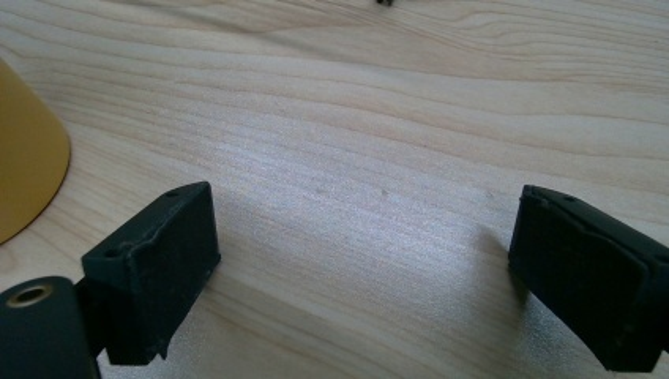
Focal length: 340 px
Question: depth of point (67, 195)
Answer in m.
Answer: approximately 0.108 m

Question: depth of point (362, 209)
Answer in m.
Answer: approximately 0.106 m

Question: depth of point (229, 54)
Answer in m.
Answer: approximately 0.135 m

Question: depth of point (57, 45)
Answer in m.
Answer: approximately 0.137 m

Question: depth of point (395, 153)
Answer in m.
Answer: approximately 0.115 m

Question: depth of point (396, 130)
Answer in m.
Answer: approximately 0.119 m

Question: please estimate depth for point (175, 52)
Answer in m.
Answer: approximately 0.135 m

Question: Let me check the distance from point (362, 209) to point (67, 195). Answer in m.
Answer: approximately 0.093 m

